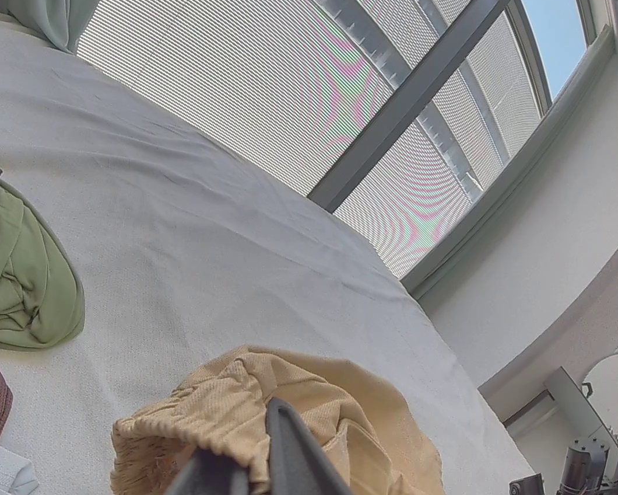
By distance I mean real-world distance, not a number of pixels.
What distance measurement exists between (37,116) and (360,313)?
727 mm

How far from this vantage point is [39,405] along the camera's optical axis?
0.419 ft

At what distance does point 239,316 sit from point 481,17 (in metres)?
1.80

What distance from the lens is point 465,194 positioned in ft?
6.43

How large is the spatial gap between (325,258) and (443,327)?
1564 mm

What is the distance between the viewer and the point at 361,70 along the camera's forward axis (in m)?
1.28

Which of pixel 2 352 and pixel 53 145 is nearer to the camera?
pixel 2 352

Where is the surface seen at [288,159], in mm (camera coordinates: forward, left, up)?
(1412, 92, 419)

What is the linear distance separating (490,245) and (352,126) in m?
1.29

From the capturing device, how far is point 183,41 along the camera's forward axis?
0.88m

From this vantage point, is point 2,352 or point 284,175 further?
point 284,175

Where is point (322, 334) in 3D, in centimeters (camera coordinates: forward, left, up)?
(47.9, -2.3, -13.9)

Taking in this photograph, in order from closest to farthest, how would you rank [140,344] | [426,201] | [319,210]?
1. [140,344]
2. [319,210]
3. [426,201]

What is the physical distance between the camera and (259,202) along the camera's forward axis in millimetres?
801

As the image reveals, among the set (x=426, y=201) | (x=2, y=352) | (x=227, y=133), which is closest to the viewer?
(x=2, y=352)

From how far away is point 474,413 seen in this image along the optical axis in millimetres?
753

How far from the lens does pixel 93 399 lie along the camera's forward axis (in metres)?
0.16

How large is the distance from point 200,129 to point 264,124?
1.038 feet

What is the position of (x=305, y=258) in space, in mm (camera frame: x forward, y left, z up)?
(705, 8, -25)

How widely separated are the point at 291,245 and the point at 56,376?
0.59 metres

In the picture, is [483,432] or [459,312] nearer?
[483,432]

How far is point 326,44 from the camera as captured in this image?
3.721 feet

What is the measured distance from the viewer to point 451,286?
2.06 meters
